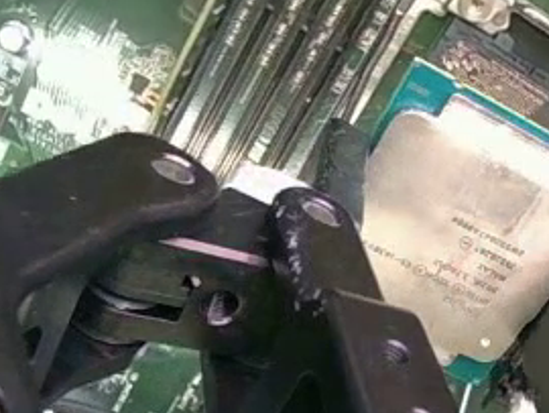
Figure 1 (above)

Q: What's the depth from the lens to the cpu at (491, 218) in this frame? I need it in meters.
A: 0.139 metres
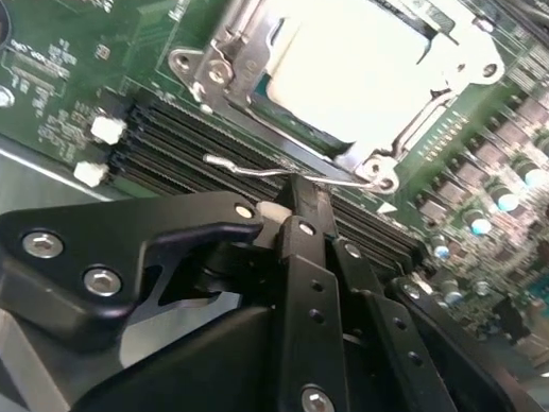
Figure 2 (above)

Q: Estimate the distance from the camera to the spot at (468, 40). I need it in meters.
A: 0.146 metres
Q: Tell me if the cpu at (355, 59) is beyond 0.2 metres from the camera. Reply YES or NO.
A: NO
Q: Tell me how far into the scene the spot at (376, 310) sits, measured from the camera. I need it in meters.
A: 0.094 metres
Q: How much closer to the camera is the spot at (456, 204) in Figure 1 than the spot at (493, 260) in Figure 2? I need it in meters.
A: 0.066 metres
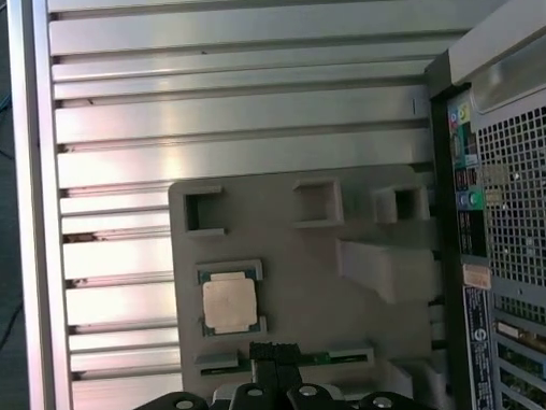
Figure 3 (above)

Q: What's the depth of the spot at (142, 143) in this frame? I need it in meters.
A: 0.370 metres
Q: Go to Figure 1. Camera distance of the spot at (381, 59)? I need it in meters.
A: 0.219 metres
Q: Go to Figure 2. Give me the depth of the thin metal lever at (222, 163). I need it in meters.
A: 0.171 metres
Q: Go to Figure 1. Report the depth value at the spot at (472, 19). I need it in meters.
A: 0.207 metres
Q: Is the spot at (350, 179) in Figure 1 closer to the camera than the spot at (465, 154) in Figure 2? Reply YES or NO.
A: YES
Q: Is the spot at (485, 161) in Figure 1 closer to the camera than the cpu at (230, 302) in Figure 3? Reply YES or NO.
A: YES
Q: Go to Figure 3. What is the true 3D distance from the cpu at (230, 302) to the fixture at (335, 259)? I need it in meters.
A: 0.098 metres
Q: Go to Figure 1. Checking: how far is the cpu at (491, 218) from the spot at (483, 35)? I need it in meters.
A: 0.088 metres
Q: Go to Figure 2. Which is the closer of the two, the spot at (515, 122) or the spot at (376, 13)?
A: The spot at (376, 13)
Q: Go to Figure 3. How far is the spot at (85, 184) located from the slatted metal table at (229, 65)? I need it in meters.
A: 0.166 metres
